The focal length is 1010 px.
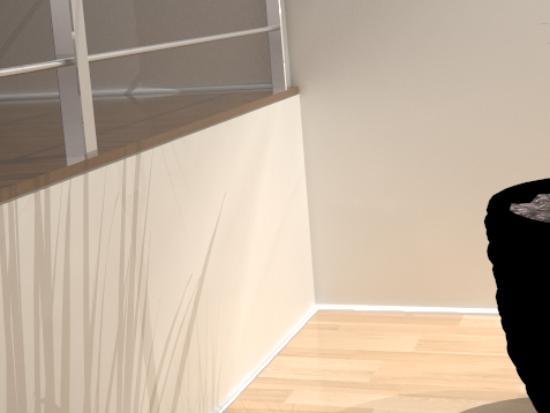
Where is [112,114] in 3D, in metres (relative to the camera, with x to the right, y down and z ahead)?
(-0.27, -0.16, 1.71)

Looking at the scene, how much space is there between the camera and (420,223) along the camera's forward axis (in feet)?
6.37

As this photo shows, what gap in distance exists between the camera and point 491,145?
1863 mm

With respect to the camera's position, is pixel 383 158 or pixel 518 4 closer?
pixel 518 4

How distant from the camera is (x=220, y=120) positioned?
5.26ft

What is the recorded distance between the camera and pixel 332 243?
2013 millimetres

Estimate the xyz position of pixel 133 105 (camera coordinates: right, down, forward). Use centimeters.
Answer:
(-26, -18, 183)

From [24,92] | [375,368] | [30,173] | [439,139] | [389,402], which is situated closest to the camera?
[30,173]

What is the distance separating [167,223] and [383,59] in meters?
0.66

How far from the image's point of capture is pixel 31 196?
111 cm

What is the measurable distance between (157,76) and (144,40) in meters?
0.08

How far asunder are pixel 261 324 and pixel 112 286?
528 millimetres

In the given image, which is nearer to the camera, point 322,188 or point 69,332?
point 69,332

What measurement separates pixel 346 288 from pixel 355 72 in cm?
43

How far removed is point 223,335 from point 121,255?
1.17ft

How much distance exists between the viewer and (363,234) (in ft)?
6.52

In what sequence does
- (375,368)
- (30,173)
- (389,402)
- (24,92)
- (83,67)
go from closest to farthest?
1. (30,173)
2. (83,67)
3. (389,402)
4. (375,368)
5. (24,92)

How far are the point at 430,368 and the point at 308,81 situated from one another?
606mm

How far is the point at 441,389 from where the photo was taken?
63.2 inches

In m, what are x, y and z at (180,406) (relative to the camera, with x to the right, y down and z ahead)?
(-0.13, 0.28, 1.47)

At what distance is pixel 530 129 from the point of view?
1.83m

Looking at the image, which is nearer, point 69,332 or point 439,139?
point 69,332

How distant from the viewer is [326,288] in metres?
2.04
